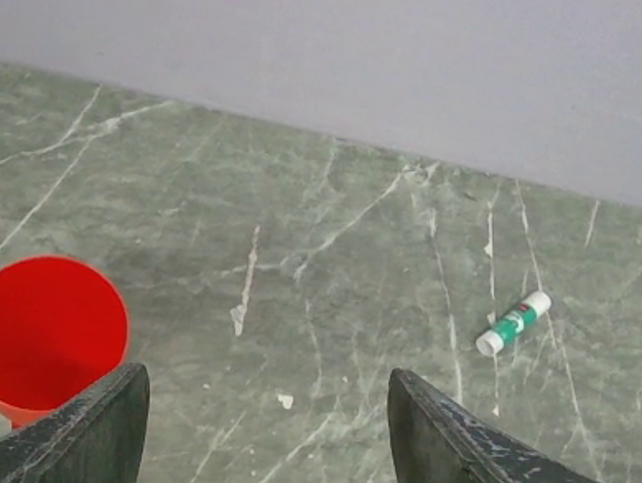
I'm trying to tell which is farther from the camera, the spot at pixel <356, 127> or the spot at pixel <445, 383>.

The spot at pixel <356, 127>, by depth.

Give the depth of the spot at pixel <417, 18> relative to the camera. No need to be exact.

I'd estimate 52cm.

Could you estimate how far the spot at pixel <578, 381> is from the camera? No need to be exact.

It's roughly 58cm from the lens.

Compute the depth of the spot at pixel <354, 201> in camera coordinates. No need to be exact.

It's about 61cm away.

What distance is the spot at pixel <2, 122> from the camera at? No need to be exact.

55cm.

Is it more than 40cm from the camera to the spot at pixel <392, 122>? (Y/N)

Y.

Please determine how far apart the spot at pixel <392, 122> and the spot at pixel <356, 127> are. No need to be exact.

It's about 3cm.

